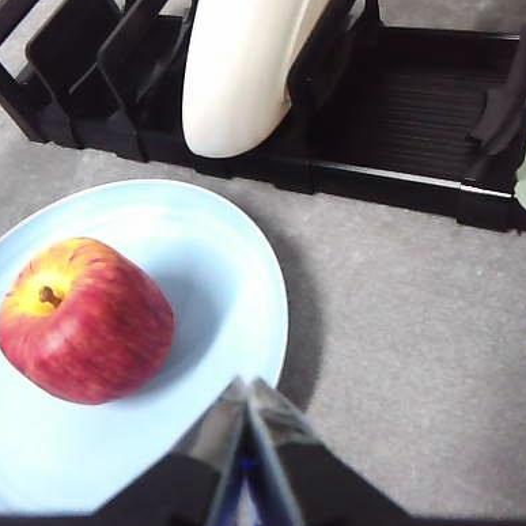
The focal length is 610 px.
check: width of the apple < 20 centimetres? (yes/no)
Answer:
yes
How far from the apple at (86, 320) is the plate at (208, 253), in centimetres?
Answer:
9.4 centimetres
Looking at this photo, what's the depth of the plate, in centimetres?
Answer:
32.5 centimetres
